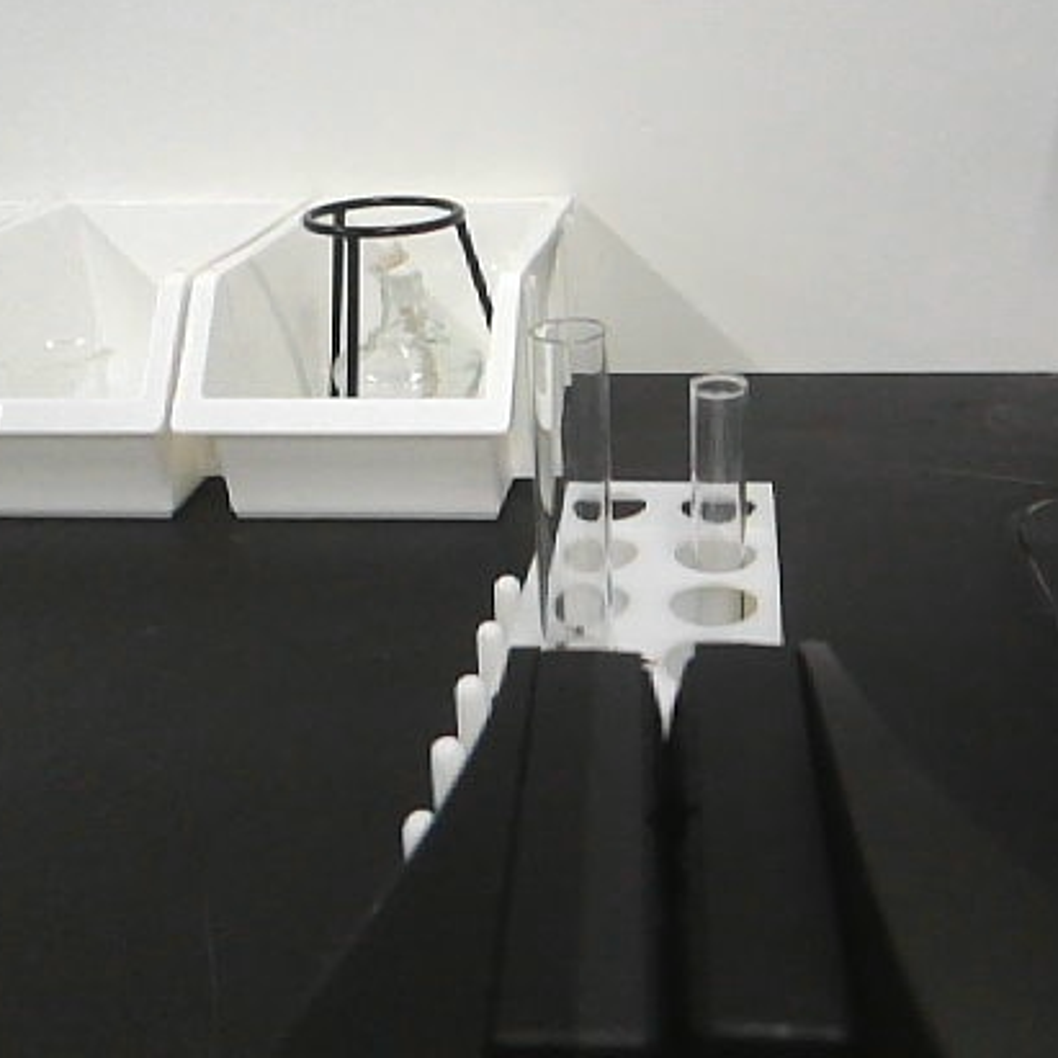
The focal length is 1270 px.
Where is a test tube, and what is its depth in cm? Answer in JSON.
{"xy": [716, 395], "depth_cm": 33.5}
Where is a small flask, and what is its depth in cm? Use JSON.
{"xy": [413, 356], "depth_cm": 66.8}
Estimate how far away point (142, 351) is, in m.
0.794
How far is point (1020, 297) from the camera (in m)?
0.771
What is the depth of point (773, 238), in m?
0.768
